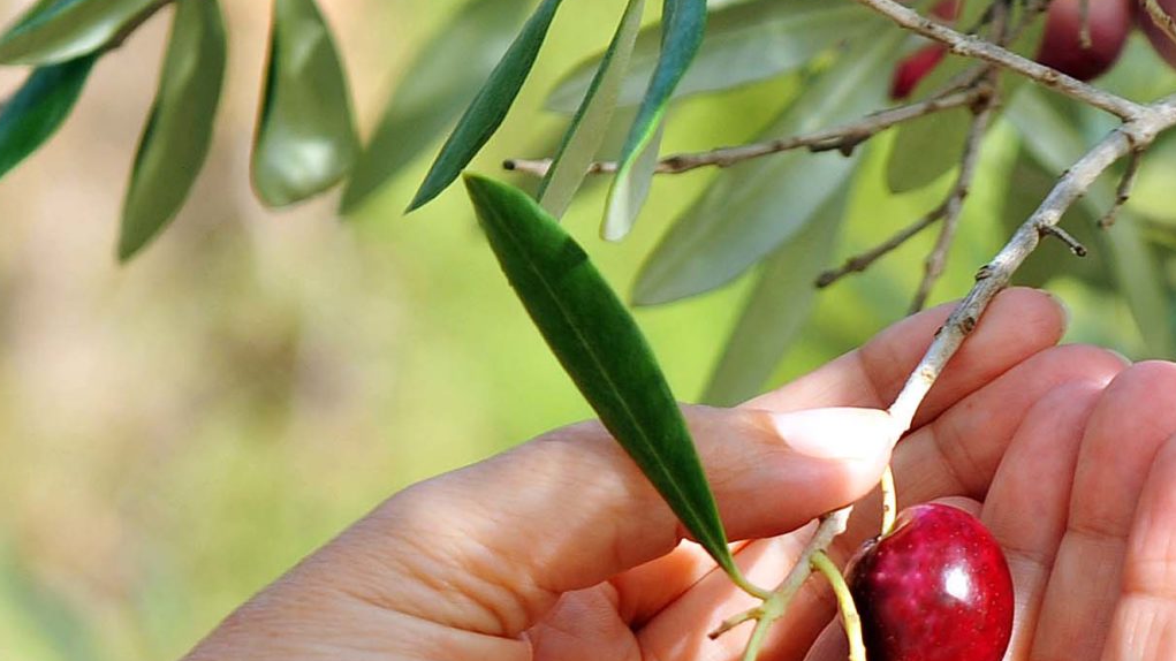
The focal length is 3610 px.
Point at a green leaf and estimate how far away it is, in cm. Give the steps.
Position in the image: (599, 352)
Opposite edges: (480, 175), (731, 564)
Size in pixels = sqrt((731 - 480)^2 + (564 - 175)^2) = 463 px
Real size: about 5.1 cm
Distance from the camera = focal length * real size / size in pixels = 3610 * 5.1 / 463 = 39.8 cm
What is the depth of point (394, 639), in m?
0.472
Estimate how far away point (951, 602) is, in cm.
43.7
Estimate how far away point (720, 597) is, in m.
0.500
